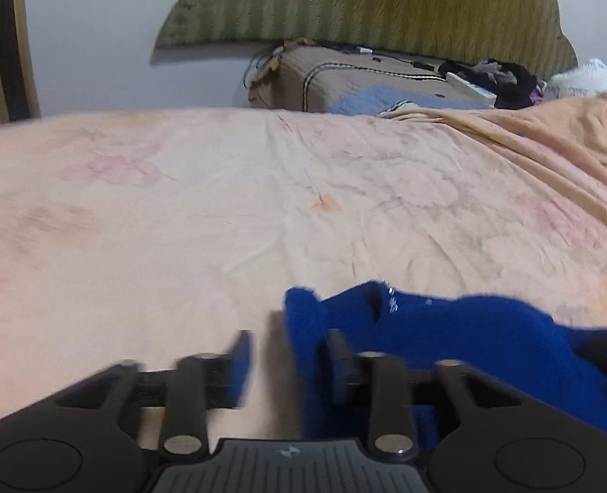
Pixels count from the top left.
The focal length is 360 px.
Prompt: How far does the camera sit from the spot at (592, 226)?
Response: 32.1 cm

Prompt: Given the spot at (322, 25) and the spot at (165, 249), return the one closer to the camera.
Response: The spot at (165, 249)

Prompt: Give the depth of the spot at (577, 199) relative to the camera.
Response: 35.1 cm

Prompt: Which of the spot at (398, 325) or the spot at (368, 7) is the shorter distance from the camera?
Response: The spot at (398, 325)

Prompt: Estimate how far from the lens the spot at (118, 208) is.
Response: 26.6 cm

Prompt: Compute the norm of the vector from the spot at (322, 25) to the spot at (398, 325).
Response: 118.7 cm

Prompt: How far is the spot at (165, 249) from the spot at (118, 208)?
Response: 7.0 cm

